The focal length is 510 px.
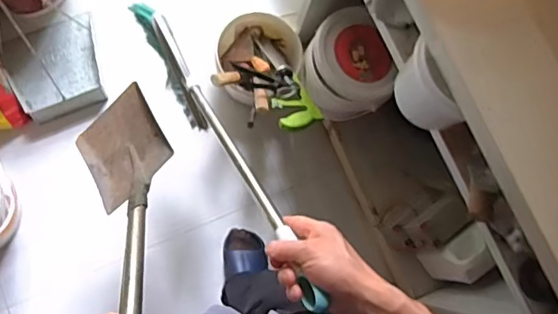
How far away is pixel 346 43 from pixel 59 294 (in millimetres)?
1031

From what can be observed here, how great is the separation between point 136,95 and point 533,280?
29.69 inches

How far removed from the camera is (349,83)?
1210mm

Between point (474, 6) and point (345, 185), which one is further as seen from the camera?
point (345, 185)

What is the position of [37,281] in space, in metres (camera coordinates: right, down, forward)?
(-0.676, 0.347, 1.375)

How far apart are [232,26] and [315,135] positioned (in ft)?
1.261

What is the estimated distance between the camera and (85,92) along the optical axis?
142.7cm

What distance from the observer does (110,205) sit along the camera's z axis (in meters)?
0.920

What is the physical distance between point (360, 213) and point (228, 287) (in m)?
0.423

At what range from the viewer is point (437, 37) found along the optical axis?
0.718 meters

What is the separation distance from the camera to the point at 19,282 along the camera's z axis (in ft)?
4.419

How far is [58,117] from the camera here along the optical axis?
1416 millimetres

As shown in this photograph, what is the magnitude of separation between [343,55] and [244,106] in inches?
13.30

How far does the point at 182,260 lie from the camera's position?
137.3cm

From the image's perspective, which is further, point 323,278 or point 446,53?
point 446,53

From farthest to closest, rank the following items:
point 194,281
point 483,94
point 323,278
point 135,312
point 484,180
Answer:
1. point 194,281
2. point 484,180
3. point 483,94
4. point 135,312
5. point 323,278

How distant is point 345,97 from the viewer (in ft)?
4.028

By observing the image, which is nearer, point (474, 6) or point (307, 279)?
point (307, 279)

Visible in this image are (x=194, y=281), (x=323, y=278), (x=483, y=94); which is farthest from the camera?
(x=194, y=281)

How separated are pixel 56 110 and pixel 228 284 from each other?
27.26 inches

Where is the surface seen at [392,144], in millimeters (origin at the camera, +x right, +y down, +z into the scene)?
(289, -31, 1373)

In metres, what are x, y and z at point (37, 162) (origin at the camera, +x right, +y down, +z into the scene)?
(-0.691, 0.016, 1.404)

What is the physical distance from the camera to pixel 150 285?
1.331 m
